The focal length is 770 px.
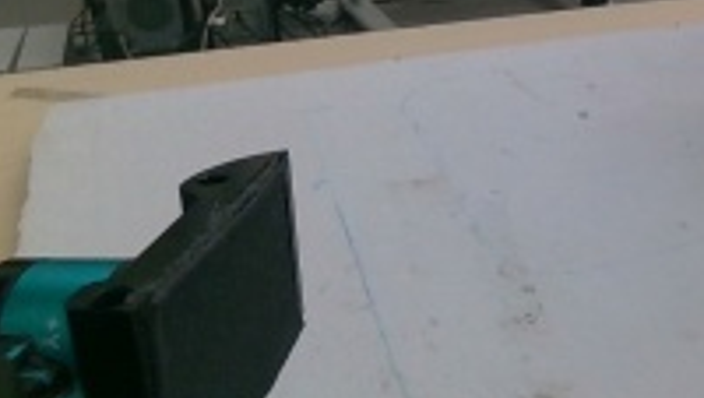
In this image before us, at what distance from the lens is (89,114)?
0.443 meters

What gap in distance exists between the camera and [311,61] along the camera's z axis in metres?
0.503

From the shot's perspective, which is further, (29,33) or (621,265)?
(29,33)

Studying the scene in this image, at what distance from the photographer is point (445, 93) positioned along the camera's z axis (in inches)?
17.17

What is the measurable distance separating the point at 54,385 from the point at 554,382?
0.709 ft

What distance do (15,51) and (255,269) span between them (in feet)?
5.719

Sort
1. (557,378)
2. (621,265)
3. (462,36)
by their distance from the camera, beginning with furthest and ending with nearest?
(462,36) > (621,265) > (557,378)

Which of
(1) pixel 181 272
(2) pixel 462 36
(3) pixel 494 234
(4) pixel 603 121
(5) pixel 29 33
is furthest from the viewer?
(5) pixel 29 33

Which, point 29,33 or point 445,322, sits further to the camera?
point 29,33

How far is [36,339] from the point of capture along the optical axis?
0.081m

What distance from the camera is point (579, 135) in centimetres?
39.1

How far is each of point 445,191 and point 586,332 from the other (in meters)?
0.106

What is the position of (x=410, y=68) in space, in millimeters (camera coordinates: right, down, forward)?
(36, -79, 462)

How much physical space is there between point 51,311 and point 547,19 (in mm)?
510

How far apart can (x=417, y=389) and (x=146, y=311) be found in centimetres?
21.3

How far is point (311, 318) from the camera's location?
0.996 ft

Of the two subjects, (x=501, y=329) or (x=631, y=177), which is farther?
(x=631, y=177)

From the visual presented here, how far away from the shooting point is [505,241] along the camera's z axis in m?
0.329

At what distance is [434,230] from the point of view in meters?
0.339

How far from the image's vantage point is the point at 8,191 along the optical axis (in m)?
0.424

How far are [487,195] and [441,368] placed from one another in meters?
0.105

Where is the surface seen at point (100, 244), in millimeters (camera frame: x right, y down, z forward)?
(-104, 19, 353)

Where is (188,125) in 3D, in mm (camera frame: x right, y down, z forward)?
(-83, -40, 426)
